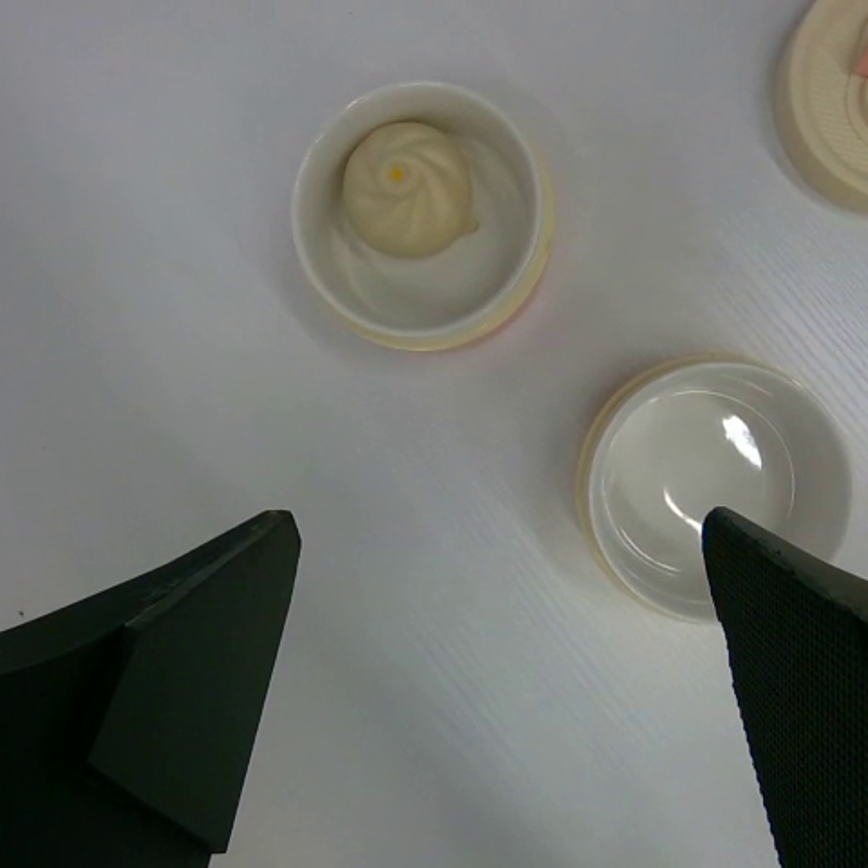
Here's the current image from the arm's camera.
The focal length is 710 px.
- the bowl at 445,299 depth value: 34.2 cm
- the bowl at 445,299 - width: 11.4 cm
